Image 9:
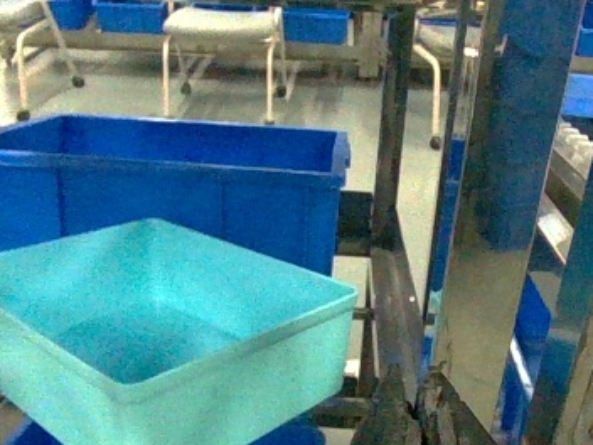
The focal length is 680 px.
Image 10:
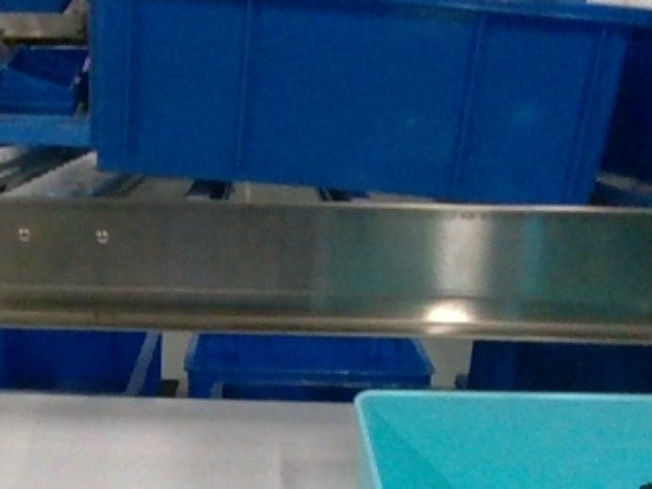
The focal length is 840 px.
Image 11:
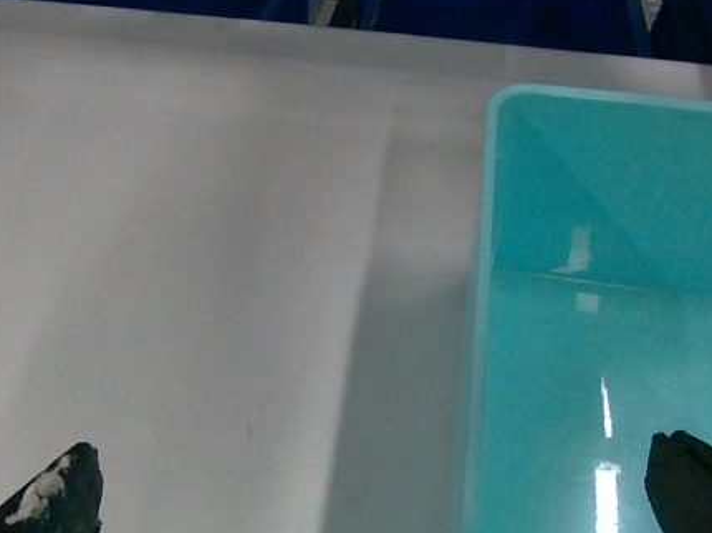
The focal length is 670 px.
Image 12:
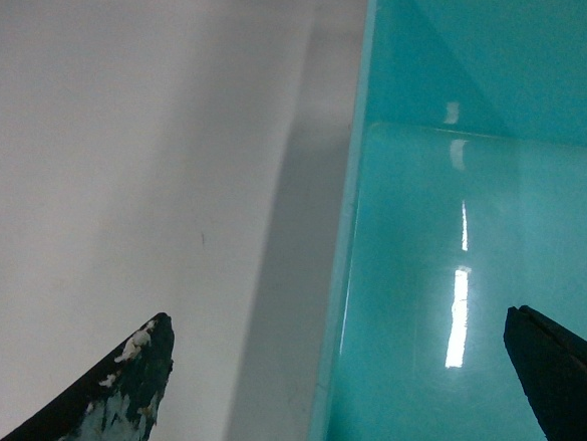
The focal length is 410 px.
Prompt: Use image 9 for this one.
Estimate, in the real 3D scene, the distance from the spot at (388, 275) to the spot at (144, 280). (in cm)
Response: 31.3

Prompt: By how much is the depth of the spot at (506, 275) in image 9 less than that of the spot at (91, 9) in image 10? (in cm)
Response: 38.8

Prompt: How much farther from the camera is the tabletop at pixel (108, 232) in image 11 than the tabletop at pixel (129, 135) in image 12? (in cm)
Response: 6.5

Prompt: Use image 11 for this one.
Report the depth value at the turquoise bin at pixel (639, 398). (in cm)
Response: 27.5

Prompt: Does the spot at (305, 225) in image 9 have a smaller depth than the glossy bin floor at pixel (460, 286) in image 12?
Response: no

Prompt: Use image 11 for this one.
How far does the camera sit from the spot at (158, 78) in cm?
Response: 39.4

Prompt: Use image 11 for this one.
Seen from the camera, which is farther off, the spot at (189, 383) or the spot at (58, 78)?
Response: spot at (58, 78)

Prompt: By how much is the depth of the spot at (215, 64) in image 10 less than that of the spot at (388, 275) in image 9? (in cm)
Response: 17.5

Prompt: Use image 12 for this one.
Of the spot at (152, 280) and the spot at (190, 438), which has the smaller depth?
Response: spot at (190, 438)

